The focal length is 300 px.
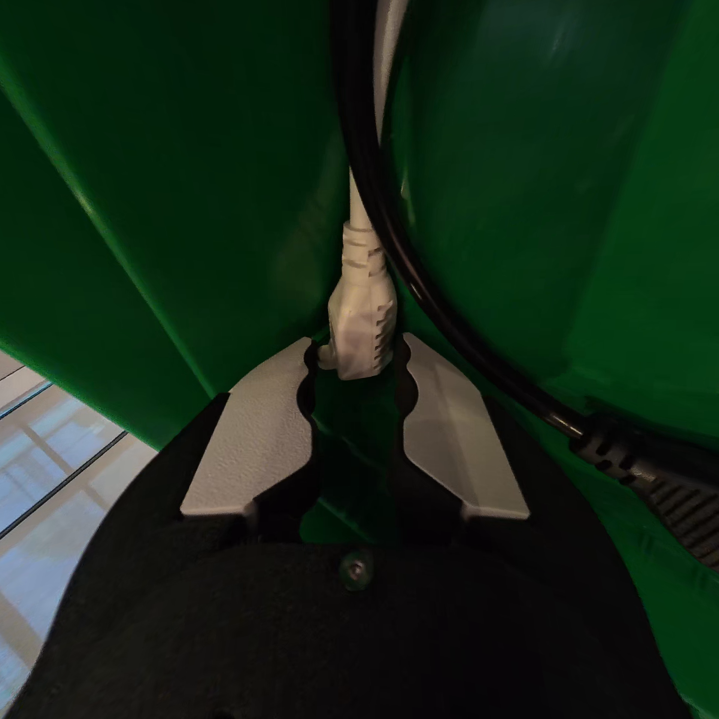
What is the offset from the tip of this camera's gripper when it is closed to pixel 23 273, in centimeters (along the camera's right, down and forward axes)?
(-5.3, -0.6, -9.5)

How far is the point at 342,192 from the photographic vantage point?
95 mm

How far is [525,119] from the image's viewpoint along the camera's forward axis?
0.07 m

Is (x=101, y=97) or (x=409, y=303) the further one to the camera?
(x=409, y=303)

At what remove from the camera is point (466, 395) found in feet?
0.31

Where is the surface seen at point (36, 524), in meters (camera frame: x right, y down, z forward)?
(-2.067, 1.058, 1.931)

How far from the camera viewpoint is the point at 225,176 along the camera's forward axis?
0.209 feet

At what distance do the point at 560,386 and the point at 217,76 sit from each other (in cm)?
12.8

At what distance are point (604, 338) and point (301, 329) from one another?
10.8 centimetres

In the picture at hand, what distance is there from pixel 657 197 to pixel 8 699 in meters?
3.03

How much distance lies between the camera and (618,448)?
91 millimetres

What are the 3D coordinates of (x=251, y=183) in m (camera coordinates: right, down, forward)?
(-0.025, -0.041, 0.070)

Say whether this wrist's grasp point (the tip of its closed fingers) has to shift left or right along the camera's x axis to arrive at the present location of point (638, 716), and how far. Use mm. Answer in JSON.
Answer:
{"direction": "right", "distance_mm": 35}

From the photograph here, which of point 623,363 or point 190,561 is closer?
point 190,561

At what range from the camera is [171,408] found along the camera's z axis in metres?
0.10

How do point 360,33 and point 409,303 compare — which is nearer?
point 360,33

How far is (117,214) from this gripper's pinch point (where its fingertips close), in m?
0.10

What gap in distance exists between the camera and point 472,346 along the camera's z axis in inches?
4.13

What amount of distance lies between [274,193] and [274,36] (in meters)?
0.03

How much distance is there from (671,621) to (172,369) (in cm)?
21.4

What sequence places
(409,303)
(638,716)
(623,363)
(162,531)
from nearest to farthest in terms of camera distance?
(638,716) < (162,531) < (623,363) < (409,303)

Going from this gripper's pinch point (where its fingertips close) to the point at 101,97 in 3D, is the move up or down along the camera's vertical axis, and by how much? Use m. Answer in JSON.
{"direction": "up", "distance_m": 0.029}

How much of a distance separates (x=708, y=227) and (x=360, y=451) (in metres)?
0.13

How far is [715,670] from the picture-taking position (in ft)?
0.39

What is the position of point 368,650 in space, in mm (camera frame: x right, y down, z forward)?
(1, 40, 41)

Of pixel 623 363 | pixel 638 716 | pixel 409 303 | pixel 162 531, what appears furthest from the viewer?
pixel 409 303

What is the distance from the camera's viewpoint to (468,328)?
0.347ft
